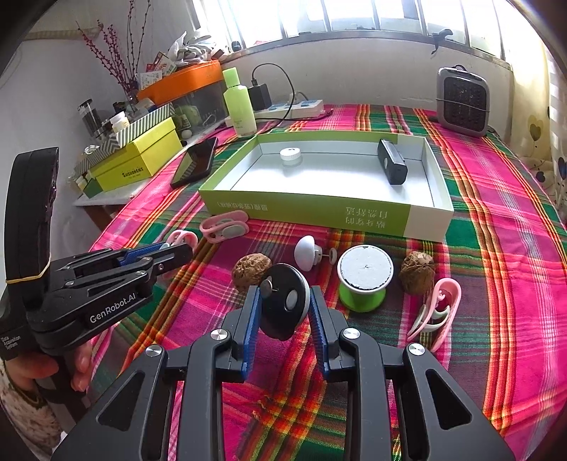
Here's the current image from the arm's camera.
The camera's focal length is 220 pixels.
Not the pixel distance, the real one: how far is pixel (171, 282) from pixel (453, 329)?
around 0.237 m
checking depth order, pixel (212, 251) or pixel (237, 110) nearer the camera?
pixel (212, 251)
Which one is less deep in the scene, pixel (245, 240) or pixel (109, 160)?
pixel (245, 240)
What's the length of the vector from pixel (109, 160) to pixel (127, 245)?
around 0.321 m
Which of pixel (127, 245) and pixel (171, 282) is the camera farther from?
pixel (127, 245)
